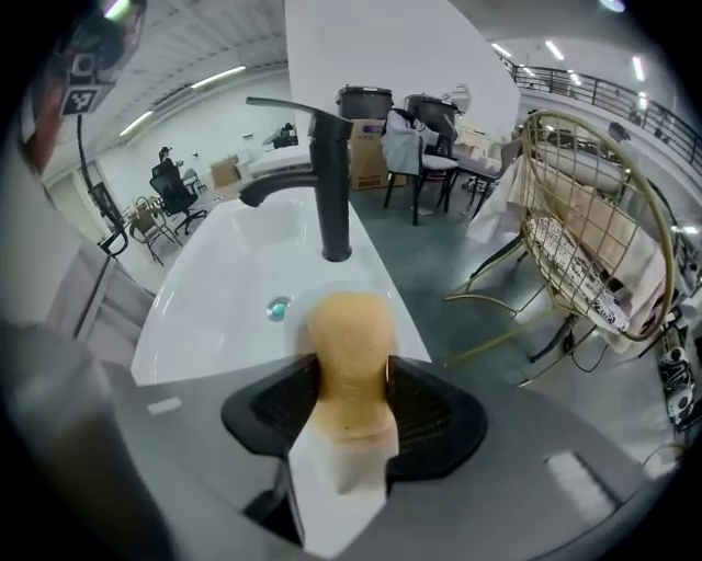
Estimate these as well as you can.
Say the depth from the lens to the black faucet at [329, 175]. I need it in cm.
15.5 centimeters
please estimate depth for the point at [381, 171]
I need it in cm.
151.6 centimeters
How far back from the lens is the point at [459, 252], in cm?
97.5 centimeters
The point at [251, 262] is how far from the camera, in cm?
40.1 centimeters
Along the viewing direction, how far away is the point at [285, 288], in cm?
35.5 centimeters
